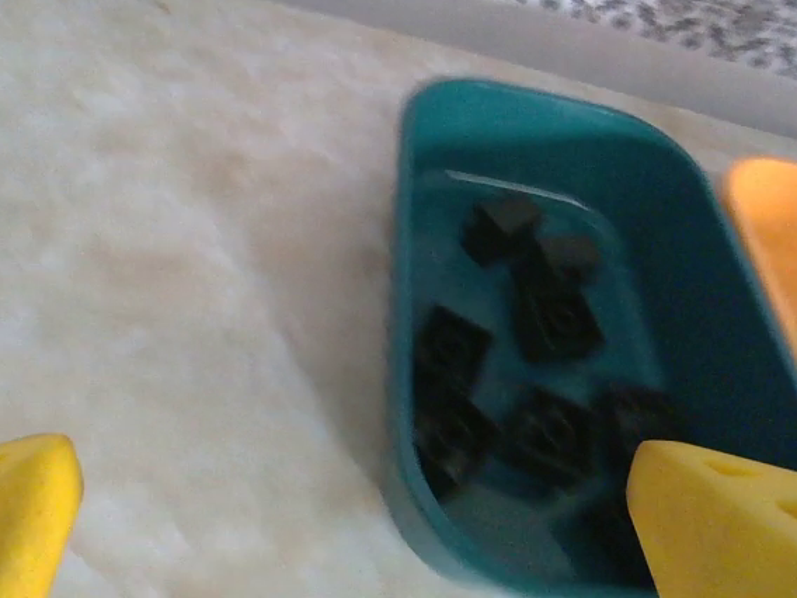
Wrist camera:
Input: To pick up the small black plastic brick at (x=547, y=433), how wide is it across in meters? Round it.
Output: roughly 0.04 m
Input: Where along the depth axis is the orange-yellow tub at (x=766, y=194), counting from the camera in meters? Round it.
Output: roughly 0.31 m
